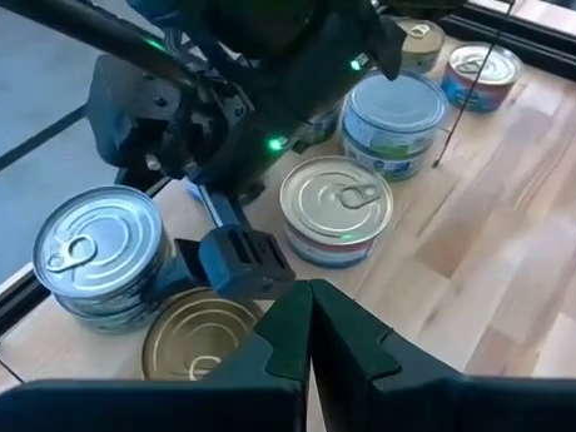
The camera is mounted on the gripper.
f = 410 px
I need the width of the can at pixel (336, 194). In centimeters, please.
8.3 centimeters
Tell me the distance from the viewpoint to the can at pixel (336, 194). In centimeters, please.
31.5 centimeters
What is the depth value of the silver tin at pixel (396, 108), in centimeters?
34.2 centimeters
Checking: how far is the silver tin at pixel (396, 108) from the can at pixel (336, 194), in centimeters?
9.7 centimeters
